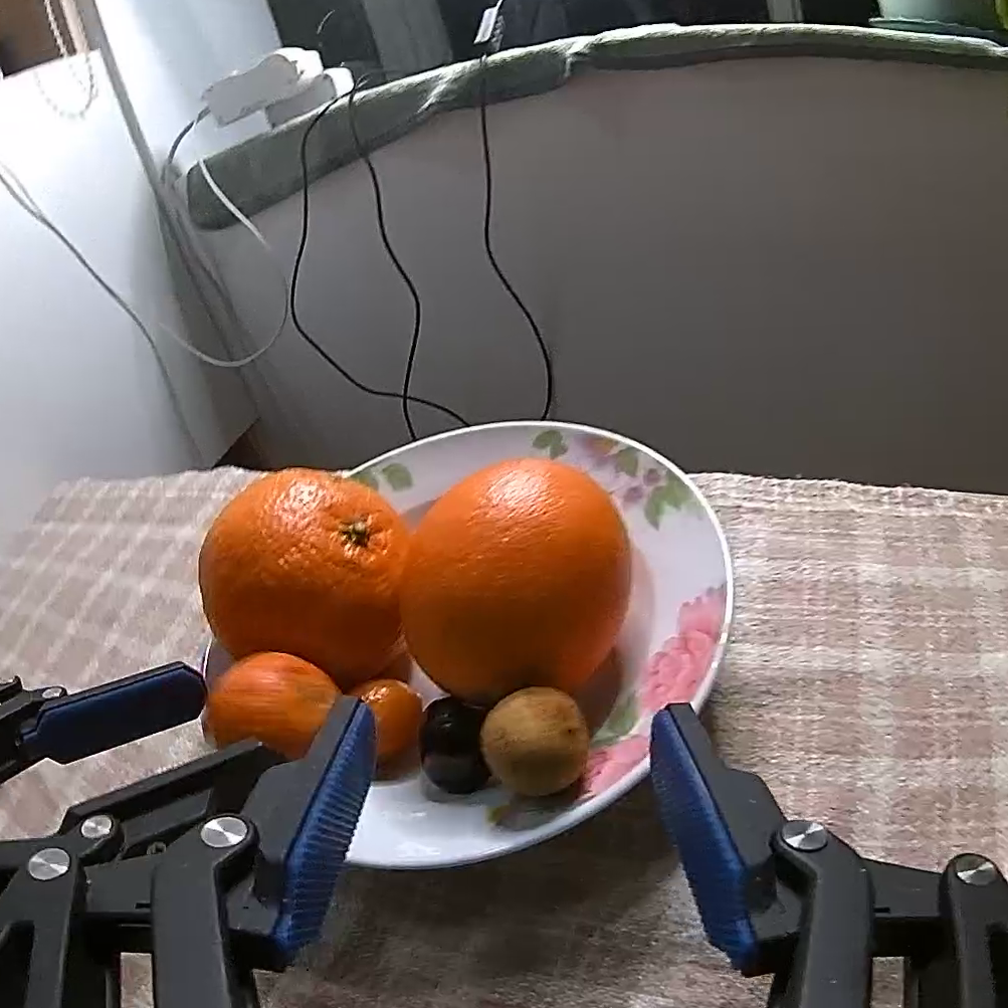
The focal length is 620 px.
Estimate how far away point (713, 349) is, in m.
0.489
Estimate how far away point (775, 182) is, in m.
0.370
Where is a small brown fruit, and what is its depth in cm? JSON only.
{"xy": [534, 736], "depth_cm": 13.8}
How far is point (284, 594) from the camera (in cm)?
16.8
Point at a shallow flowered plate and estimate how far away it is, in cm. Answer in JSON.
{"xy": [673, 635], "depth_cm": 17.1}
